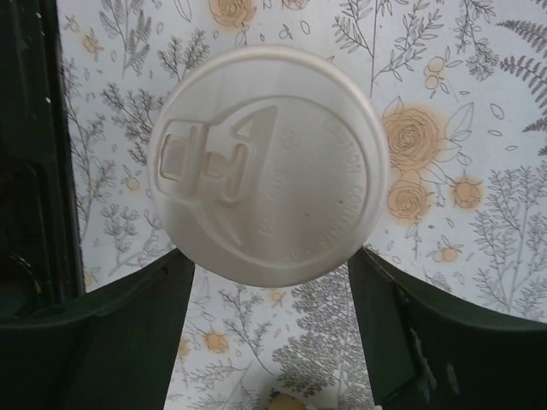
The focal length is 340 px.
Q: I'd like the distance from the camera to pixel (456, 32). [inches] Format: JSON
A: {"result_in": 7.9}
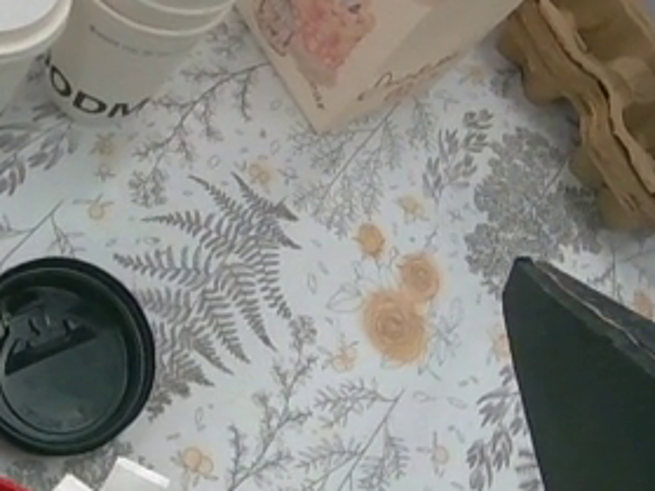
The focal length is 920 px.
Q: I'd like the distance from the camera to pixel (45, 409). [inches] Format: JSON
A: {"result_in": 16.6}
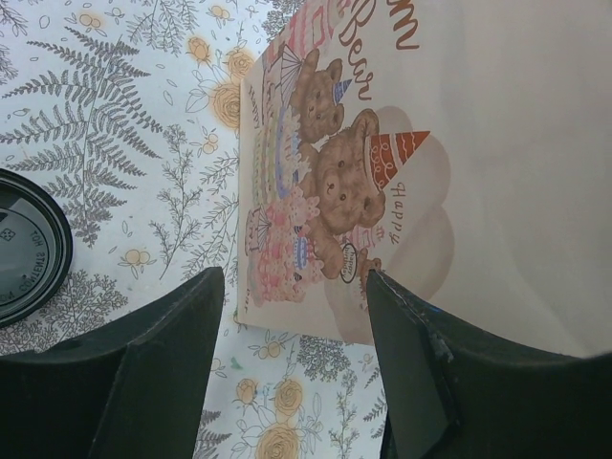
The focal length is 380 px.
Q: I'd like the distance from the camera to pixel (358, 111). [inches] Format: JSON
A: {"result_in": 7.3}
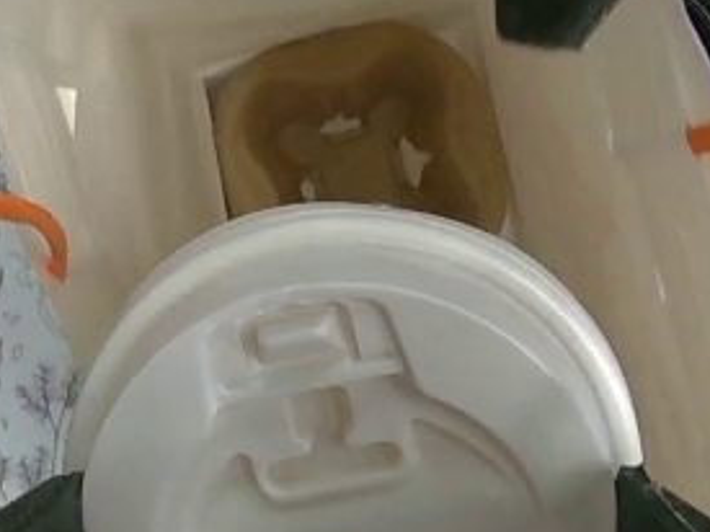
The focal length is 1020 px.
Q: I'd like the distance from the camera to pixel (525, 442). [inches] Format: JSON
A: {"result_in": 5.5}
